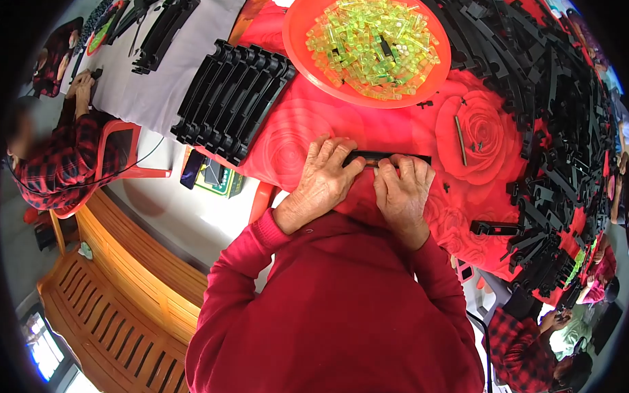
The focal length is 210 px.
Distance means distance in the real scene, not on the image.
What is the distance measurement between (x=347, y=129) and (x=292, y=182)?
0.127 meters

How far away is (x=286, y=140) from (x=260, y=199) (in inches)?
5.10

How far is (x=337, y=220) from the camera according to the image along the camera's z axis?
0.390 meters

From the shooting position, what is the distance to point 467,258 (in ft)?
1.272

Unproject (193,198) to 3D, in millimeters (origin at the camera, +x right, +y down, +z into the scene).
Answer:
(-629, 5, 965)

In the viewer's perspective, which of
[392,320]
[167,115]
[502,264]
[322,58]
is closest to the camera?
[392,320]

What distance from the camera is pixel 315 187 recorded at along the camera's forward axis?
28.1 cm

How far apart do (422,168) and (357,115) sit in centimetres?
13.4

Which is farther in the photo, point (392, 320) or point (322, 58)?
point (322, 58)

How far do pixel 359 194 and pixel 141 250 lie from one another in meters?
1.096

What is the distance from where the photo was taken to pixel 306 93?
0.318m

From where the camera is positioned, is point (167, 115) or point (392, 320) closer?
point (392, 320)

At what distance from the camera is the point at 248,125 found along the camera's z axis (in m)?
0.316

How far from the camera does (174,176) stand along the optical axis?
3.120 ft

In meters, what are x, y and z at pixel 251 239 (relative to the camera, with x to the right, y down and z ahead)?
(-0.100, 0.067, 0.314)

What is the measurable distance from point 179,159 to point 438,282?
1.167 meters

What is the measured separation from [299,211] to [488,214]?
42.2 cm

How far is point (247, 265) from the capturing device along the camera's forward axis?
12.21 inches

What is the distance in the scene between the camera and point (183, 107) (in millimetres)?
305

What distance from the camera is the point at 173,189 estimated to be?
0.972 metres

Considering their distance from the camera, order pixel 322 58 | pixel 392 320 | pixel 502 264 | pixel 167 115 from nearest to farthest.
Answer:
pixel 392 320
pixel 322 58
pixel 167 115
pixel 502 264

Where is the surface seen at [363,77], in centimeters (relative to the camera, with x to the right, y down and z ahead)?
(7.4, -18.7, 28.4)
